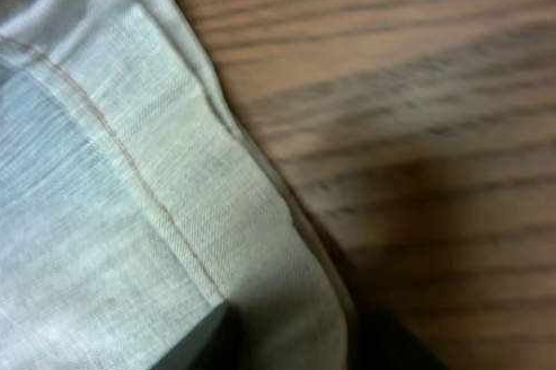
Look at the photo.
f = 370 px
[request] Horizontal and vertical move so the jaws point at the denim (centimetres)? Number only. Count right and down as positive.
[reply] (-5.3, -1.8)
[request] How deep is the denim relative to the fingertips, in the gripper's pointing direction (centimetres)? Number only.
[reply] 2.2
